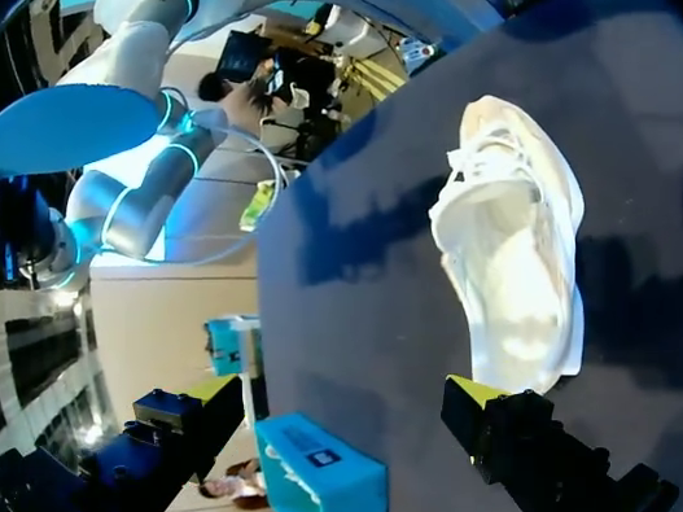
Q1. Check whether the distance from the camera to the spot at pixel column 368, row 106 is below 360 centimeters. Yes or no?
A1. yes

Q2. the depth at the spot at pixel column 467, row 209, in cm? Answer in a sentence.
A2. From the lens, the spot at pixel column 467, row 209 is about 18.9 centimeters away.

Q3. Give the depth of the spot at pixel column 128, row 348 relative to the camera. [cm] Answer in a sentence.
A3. The z-distance from the camera to the spot at pixel column 128, row 348 is 166.3 centimeters.

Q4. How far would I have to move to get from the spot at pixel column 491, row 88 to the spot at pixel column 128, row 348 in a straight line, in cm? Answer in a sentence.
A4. The distance separating the spot at pixel column 491, row 88 and the spot at pixel column 128, row 348 is roughly 257.4 centimeters.

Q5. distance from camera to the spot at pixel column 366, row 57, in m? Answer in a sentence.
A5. Along the camera's viewing axis, the spot at pixel column 366, row 57 is 1.738 meters out.

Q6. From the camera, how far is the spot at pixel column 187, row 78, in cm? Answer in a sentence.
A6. The spot at pixel column 187, row 78 lies at roughly 181.9 centimeters from the camera.

